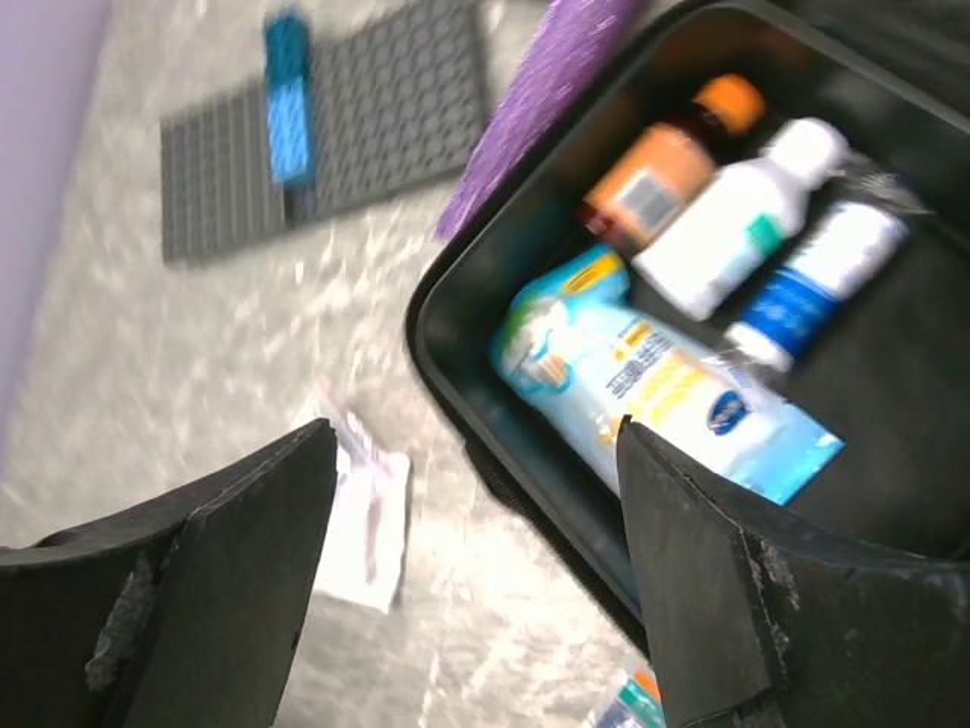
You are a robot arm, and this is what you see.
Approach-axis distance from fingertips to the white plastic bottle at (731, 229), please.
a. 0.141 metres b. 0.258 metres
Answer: a
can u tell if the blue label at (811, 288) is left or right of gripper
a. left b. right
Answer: b
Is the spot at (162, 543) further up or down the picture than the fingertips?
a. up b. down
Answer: b
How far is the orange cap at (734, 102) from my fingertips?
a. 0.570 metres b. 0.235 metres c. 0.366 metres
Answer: b
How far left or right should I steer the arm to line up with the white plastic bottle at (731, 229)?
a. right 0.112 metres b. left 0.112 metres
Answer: a
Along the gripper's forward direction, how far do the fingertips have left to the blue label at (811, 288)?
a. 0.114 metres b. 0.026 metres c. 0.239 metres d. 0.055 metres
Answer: a
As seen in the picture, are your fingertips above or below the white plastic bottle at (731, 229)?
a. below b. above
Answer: a
